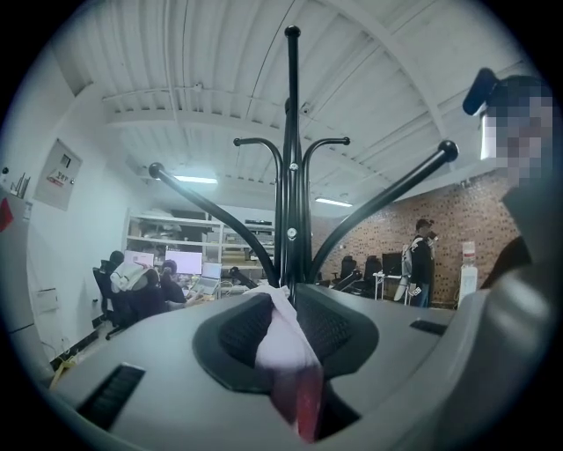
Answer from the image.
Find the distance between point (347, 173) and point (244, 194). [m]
2.375m.

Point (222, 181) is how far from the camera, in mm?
2711mm.

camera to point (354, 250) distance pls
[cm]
399.9cm.

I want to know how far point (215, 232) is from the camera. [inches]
147.0in.

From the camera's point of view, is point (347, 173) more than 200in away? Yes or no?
No.

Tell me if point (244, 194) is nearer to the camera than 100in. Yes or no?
No.

